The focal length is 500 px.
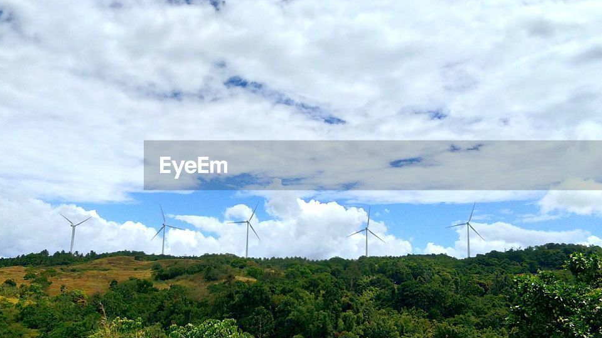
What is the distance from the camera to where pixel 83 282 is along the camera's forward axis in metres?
73.7

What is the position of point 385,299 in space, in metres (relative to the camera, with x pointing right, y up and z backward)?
(11.16, -17.40, -67.48)

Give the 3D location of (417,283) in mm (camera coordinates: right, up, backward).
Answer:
(14815, -14710, -65131)

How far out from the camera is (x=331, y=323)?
58.3 metres

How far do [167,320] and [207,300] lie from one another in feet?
21.8

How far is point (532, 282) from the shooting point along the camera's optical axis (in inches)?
586

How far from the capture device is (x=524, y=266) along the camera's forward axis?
75.2m

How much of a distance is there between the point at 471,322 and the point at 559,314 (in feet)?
144

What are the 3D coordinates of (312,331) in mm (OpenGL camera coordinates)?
(1175, -18105, -55798)

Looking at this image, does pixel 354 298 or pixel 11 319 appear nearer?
pixel 11 319

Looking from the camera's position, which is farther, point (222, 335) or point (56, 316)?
point (56, 316)

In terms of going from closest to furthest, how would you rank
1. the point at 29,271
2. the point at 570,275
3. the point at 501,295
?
the point at 570,275 < the point at 501,295 < the point at 29,271

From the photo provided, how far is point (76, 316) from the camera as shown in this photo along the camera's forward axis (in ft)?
164

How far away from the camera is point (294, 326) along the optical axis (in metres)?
56.5

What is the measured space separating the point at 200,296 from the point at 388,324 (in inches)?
1007

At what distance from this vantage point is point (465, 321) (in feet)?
181

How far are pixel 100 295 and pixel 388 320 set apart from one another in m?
36.1

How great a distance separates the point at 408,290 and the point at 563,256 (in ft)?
91.1

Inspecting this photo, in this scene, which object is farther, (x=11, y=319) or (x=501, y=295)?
(x=501, y=295)

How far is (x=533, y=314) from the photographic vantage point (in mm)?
14879

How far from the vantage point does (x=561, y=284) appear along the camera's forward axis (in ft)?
48.2

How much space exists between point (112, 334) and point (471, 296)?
192 ft

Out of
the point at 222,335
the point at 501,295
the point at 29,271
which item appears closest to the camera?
the point at 222,335
